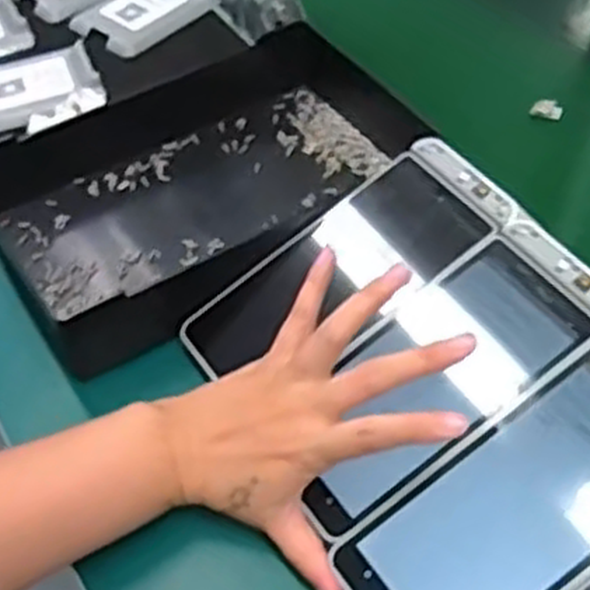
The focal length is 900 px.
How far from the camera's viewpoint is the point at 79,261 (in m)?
0.56

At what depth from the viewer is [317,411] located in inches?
16.25

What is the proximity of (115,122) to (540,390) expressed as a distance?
13.49 inches

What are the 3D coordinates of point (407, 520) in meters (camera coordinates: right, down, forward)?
(0.052, 0.106, 0.415)

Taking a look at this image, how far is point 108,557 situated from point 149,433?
2.49 inches

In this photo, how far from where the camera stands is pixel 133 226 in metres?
0.58

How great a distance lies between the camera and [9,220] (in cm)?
57.9

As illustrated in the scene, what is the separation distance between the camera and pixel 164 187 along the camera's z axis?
60.5 cm

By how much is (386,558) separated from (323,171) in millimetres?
283

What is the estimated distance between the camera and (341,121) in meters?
0.64

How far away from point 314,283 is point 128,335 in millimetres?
119

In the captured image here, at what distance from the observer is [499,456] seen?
41.7 centimetres

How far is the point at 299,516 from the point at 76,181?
11.73 inches

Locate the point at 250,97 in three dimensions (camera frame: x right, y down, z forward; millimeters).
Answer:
(-32, -139, 649)

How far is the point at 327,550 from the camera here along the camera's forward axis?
41.4 cm

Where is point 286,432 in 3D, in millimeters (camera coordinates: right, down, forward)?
(-4, 65, 418)

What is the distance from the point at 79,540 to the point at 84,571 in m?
0.02

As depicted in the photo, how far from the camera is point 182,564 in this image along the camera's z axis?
0.42m
